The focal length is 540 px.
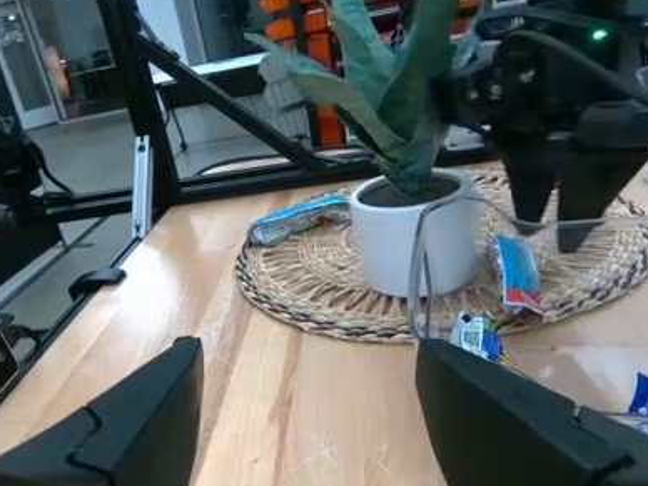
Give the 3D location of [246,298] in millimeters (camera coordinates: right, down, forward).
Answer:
(-73, 51, 496)

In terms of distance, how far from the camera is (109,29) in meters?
0.678

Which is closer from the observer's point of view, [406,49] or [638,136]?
[638,136]

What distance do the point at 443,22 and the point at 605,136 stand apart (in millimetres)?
118

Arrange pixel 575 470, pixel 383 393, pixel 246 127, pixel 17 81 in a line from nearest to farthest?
1. pixel 575 470
2. pixel 383 393
3. pixel 246 127
4. pixel 17 81

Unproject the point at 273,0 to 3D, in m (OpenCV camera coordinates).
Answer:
(-0.247, -1.135, 2.563)

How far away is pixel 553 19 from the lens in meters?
0.332

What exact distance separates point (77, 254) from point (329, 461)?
311.4 cm

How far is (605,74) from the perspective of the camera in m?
0.320

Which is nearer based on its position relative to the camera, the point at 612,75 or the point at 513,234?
the point at 612,75

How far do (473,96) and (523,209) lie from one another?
11.5 cm

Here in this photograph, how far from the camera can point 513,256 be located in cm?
40.3

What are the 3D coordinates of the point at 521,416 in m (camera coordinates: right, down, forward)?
(0.026, 0.023, 0.074)

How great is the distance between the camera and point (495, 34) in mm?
343

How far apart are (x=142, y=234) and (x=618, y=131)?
0.544m

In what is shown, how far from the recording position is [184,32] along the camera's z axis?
4885mm

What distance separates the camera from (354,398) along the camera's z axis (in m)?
0.347

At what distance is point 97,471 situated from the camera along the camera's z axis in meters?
0.053

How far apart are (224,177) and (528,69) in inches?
21.51

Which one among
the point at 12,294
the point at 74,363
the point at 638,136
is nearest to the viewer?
the point at 638,136

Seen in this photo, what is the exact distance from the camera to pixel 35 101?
444.5cm

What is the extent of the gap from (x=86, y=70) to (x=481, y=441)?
16.787ft

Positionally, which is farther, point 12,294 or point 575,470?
point 12,294
